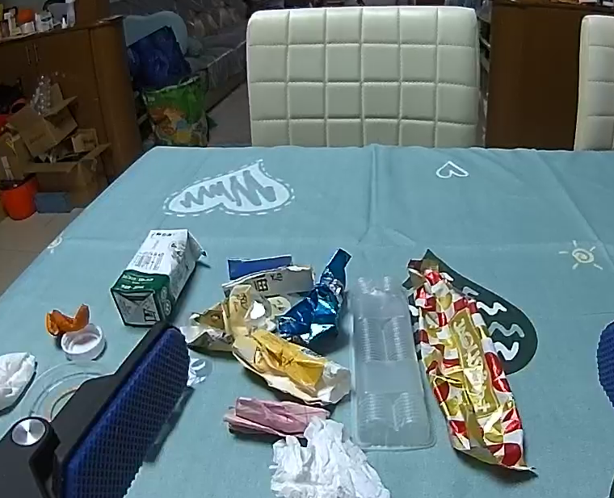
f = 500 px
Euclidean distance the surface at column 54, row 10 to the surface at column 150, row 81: 0.7 m.
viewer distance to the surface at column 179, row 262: 0.5 m.
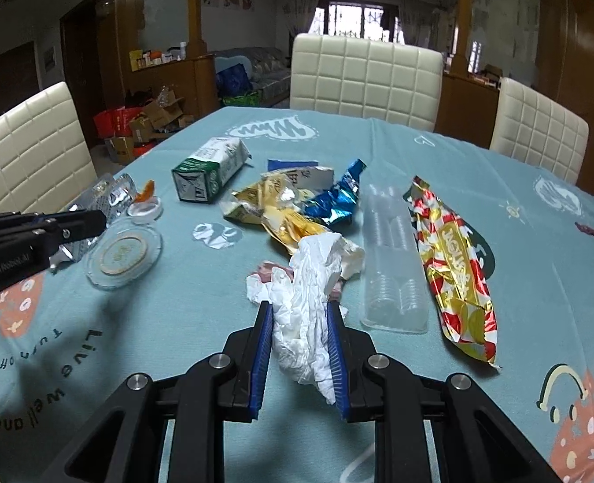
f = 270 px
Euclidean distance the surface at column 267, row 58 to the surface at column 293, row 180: 4.9 m.
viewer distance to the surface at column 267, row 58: 4.0 m.
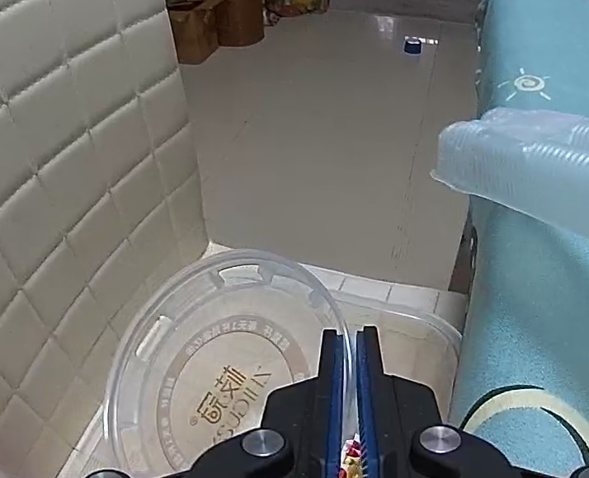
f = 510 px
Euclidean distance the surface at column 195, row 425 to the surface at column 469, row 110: 1.8 m.
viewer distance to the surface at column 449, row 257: 1.2 m.
